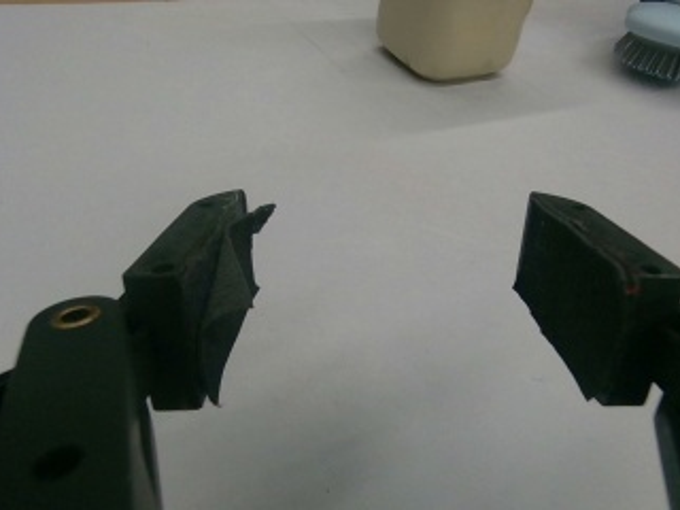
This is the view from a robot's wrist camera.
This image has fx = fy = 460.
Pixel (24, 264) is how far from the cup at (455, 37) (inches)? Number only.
10.0
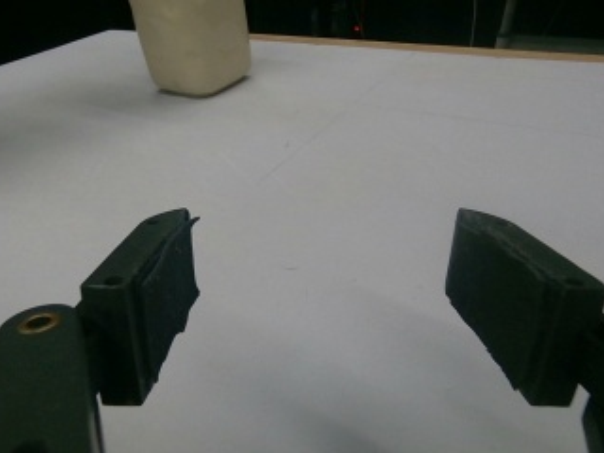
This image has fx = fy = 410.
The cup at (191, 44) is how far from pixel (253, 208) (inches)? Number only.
7.4
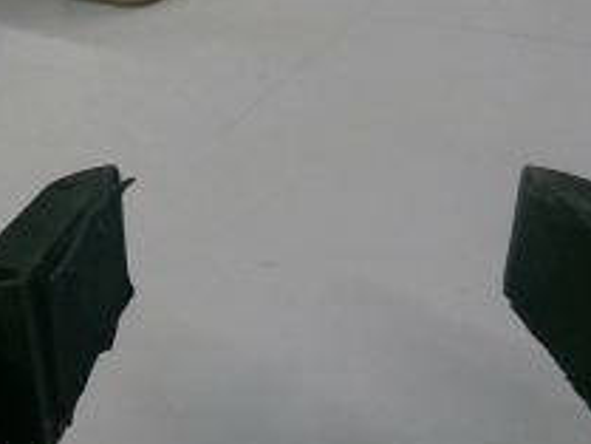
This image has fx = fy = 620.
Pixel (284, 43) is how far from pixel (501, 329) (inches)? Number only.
7.6
